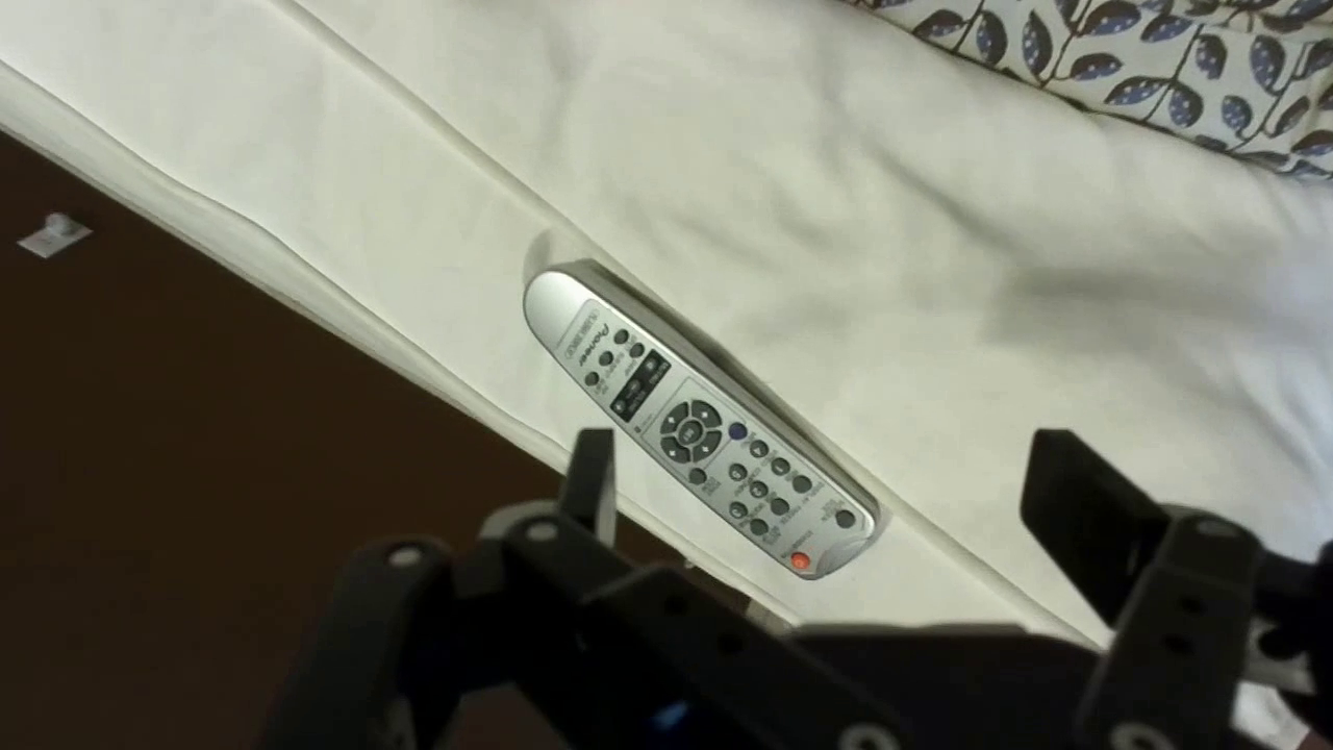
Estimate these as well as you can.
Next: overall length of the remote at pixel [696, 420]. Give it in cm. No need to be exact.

17 centimetres

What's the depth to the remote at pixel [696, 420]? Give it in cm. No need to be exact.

30 centimetres

